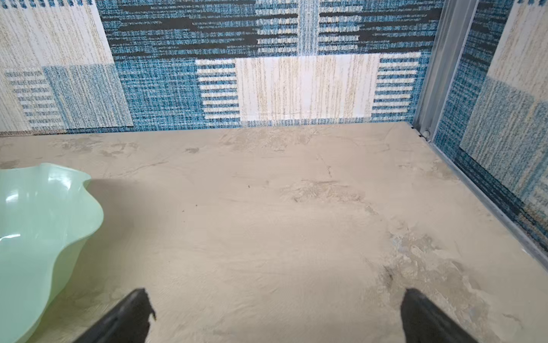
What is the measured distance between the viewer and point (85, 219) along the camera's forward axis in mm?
219

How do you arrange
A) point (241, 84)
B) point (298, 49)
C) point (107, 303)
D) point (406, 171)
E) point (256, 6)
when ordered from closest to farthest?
point (107, 303) → point (406, 171) → point (256, 6) → point (298, 49) → point (241, 84)

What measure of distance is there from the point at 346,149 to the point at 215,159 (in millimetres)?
203

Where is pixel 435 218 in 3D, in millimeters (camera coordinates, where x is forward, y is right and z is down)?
(287, 180, 49)

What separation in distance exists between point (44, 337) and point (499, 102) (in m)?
0.546

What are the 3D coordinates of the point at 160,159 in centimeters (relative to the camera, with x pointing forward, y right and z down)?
(39.4, -17.3, -1.8)

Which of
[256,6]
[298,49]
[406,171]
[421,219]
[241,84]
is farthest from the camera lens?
[241,84]

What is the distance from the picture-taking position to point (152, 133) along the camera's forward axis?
0.456 m

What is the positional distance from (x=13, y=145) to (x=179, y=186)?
33.9 cm

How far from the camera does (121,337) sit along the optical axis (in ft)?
0.265

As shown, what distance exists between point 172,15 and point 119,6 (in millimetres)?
82

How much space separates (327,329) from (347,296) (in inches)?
1.27

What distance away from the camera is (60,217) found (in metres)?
0.259

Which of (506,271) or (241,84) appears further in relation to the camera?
(241,84)

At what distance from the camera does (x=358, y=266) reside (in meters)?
0.244

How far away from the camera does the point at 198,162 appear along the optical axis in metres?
0.384

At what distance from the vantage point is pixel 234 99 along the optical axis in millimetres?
484

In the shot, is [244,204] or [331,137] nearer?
[244,204]

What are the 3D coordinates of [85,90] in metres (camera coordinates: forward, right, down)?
(0.470, -0.347, -0.140)

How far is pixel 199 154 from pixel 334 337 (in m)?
0.295

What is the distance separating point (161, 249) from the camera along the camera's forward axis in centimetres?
26.4

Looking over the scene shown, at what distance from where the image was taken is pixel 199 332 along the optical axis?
20.3cm
